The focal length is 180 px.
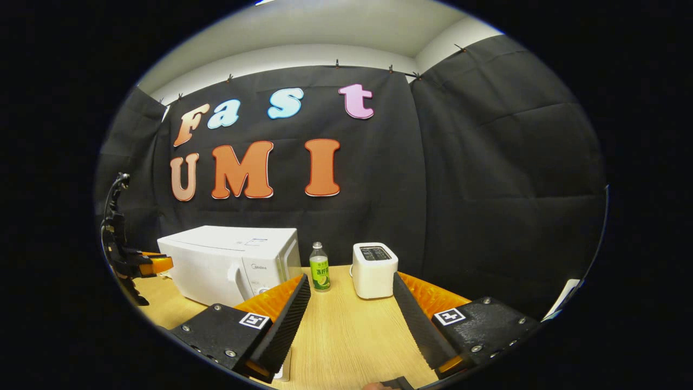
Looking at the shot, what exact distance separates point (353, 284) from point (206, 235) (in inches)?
20.57

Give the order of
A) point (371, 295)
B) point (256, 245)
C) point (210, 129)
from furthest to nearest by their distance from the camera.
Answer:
point (210, 129) → point (371, 295) → point (256, 245)

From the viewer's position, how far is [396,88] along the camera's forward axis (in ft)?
2.902

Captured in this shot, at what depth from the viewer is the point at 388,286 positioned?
0.444 metres

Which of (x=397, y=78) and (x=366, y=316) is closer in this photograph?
(x=366, y=316)

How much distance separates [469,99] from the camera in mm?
555

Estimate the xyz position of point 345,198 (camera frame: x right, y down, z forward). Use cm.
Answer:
(-1.2, -0.2, 81.0)

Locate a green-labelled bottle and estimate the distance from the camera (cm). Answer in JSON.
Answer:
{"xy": [320, 273], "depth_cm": 51.0}

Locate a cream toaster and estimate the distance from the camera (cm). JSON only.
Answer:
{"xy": [373, 270], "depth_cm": 43.9}

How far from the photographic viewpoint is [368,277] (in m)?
0.441

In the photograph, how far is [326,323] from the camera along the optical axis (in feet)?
1.100

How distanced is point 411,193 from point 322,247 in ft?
1.776

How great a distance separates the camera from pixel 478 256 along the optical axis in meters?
0.553

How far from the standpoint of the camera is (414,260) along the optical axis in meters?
0.846

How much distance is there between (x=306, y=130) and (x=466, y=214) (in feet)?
2.871

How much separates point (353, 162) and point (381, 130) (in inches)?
10.15

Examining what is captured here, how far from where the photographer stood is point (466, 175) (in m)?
0.645

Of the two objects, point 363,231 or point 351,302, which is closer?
point 351,302

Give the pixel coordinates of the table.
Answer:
(346, 336)

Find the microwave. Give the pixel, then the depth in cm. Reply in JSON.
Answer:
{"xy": [227, 262], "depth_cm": 28.4}

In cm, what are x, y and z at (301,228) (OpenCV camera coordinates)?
(-21.8, 15.6, 78.1)
